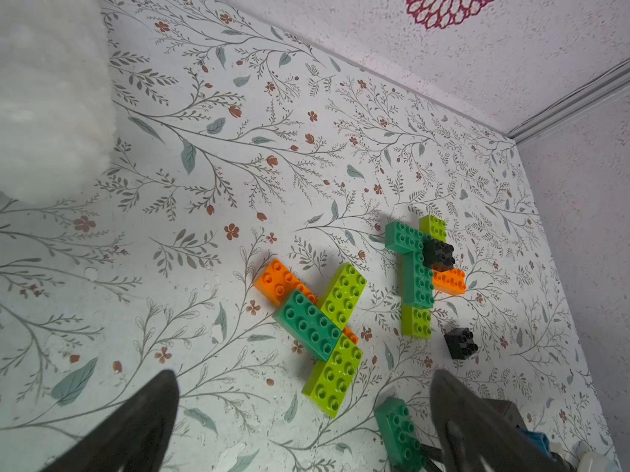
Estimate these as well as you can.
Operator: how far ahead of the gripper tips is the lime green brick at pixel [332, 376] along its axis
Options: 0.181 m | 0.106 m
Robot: 0.106 m
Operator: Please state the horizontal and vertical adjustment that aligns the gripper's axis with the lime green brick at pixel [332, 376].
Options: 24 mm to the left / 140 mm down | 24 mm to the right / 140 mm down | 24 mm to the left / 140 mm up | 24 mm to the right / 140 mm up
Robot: 24 mm to the right / 140 mm down
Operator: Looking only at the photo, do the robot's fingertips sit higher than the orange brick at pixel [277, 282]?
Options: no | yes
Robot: no
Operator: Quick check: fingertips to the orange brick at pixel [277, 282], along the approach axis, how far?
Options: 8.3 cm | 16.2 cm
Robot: 16.2 cm
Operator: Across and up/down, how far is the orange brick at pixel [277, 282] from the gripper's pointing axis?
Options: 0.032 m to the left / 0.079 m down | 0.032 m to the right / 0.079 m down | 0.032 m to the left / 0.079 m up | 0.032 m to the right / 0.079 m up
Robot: 0.032 m to the left / 0.079 m down
